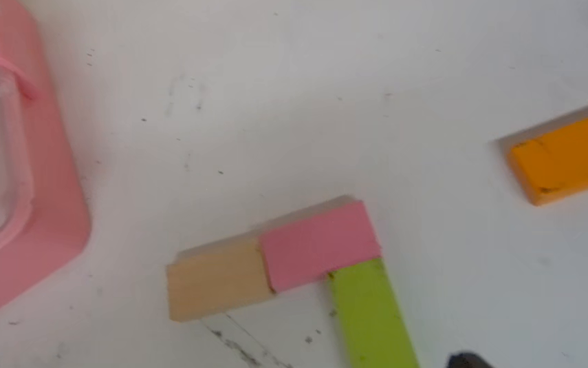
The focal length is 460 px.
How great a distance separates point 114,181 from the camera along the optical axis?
31.4 cm

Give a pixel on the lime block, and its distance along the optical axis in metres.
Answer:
(377, 336), 0.237 metres

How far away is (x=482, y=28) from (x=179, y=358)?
0.834 ft

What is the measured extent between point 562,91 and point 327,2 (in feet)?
0.489

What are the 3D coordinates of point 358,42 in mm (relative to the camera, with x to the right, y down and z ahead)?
(41, -89, 306)

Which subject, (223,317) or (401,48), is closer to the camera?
(223,317)

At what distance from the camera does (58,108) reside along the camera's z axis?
34.7 centimetres

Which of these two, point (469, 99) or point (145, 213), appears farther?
point (145, 213)

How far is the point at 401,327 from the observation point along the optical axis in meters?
0.236

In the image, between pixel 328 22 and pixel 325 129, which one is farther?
pixel 328 22

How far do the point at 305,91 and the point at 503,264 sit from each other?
141 mm

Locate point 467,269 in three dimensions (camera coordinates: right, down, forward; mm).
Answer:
(83, 37, 252)

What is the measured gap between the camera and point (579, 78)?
0.270m

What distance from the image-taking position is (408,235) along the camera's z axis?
0.861 ft

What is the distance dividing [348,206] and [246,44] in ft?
0.458

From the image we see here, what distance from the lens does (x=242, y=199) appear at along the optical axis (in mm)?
288

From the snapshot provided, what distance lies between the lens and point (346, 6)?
1.041 ft

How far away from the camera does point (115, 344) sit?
27.7 cm
